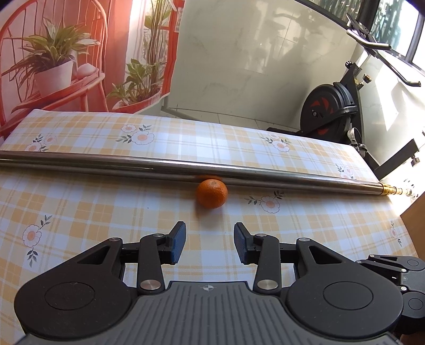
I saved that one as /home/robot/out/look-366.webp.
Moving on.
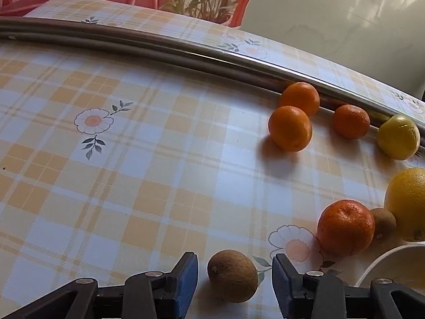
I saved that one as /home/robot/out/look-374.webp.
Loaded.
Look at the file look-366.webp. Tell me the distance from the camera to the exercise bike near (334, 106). 94.2 cm
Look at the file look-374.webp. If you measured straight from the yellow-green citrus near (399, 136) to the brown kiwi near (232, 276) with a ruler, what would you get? 22.7 cm
